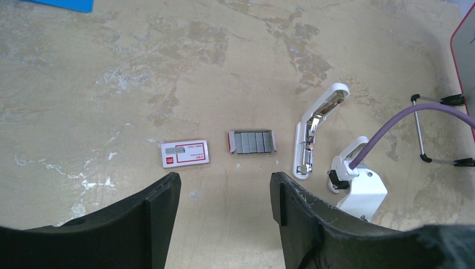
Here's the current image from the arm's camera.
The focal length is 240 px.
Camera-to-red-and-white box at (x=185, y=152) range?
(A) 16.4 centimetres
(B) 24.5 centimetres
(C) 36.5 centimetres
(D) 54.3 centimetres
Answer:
(C) 36.5 centimetres
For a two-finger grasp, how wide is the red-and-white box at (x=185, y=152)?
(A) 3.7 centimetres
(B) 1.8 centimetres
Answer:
(A) 3.7 centimetres
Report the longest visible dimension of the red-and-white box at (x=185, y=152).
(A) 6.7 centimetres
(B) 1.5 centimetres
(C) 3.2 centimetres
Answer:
(A) 6.7 centimetres
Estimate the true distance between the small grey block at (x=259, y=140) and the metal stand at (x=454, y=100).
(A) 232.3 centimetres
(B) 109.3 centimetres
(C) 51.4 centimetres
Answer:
(C) 51.4 centimetres
